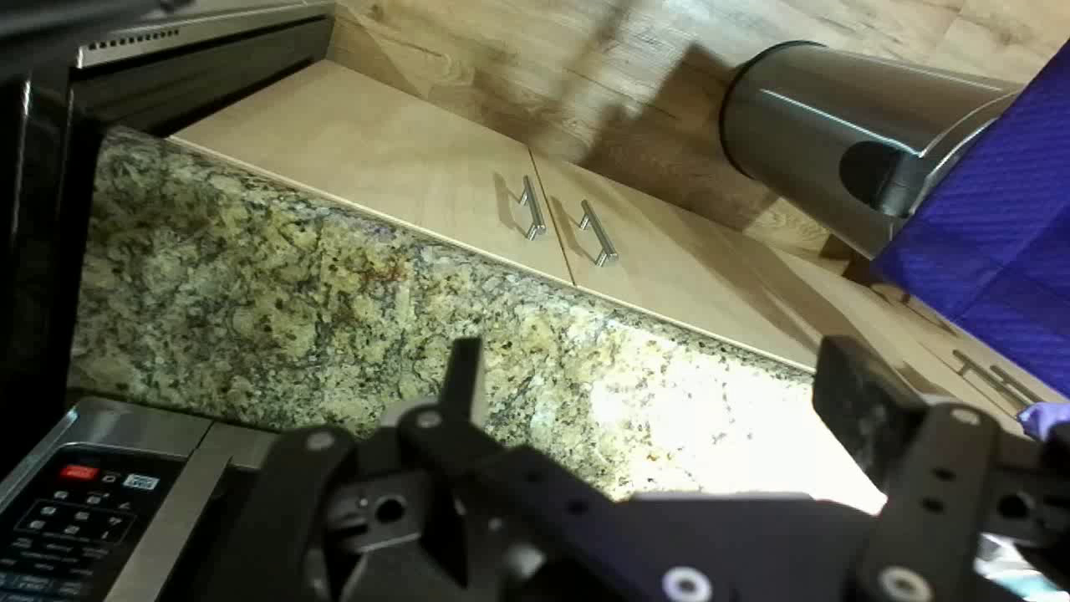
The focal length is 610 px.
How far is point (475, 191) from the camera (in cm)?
78.9
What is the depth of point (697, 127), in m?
1.34
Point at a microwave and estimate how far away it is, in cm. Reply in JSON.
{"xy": [151, 431], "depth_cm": 48.7}
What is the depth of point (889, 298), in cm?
146.8
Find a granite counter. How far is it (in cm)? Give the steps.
Pixel: (351, 284)
Endpoints: (85, 255), (802, 419)
Size in the image = √((802 − 85)² + (419 − 255)²) = 736 px
Physical size ≈ 65.3 cm
Depth = focal length × physical size / size in the image = 610 × 65.3 / 736 = 54.1 cm
